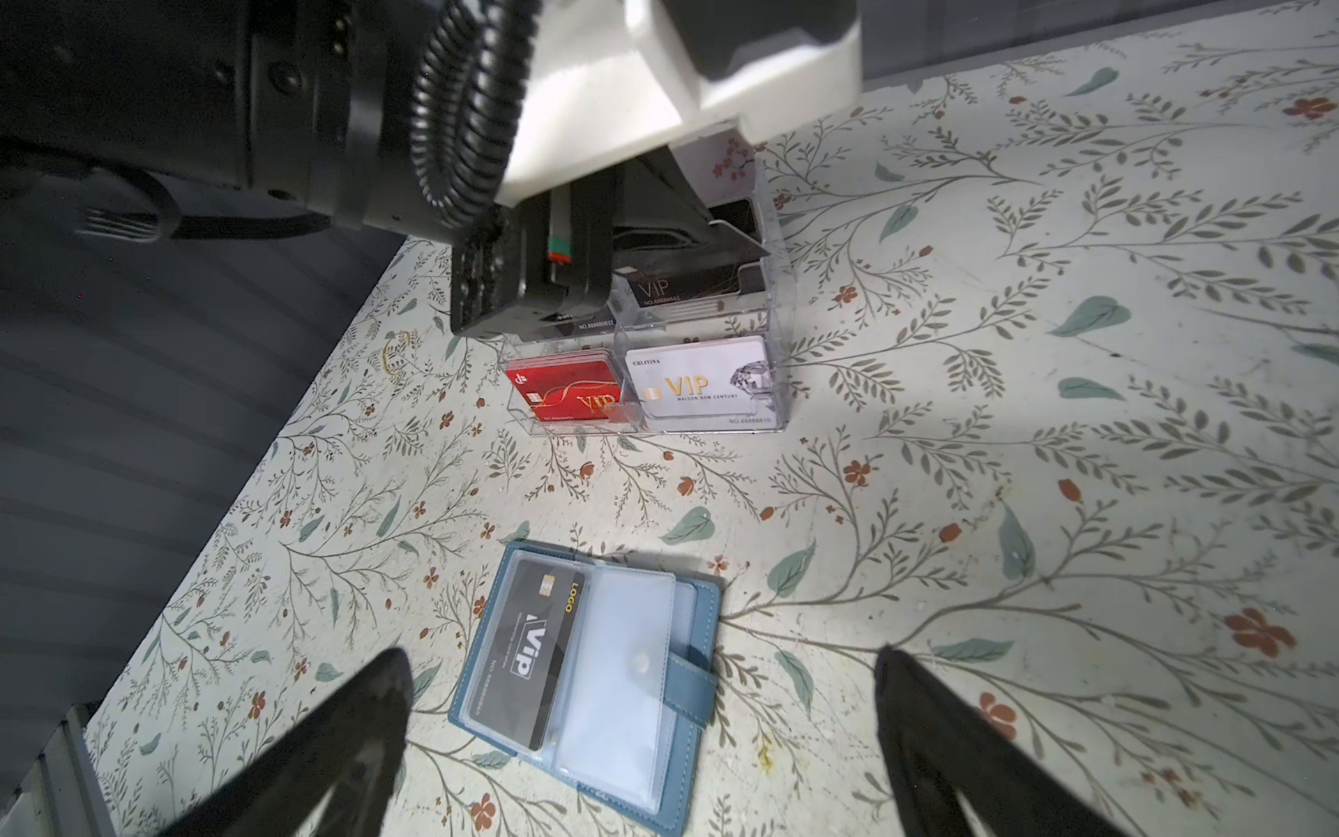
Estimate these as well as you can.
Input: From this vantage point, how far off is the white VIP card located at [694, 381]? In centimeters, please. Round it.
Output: 28
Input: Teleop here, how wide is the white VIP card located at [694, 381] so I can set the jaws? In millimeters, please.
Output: 55
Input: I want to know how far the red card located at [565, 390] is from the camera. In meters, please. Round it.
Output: 0.33
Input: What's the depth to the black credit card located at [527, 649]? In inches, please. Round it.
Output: 11
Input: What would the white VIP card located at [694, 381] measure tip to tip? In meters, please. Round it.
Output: 0.08
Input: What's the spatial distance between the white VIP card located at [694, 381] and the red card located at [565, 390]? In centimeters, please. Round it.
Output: 10
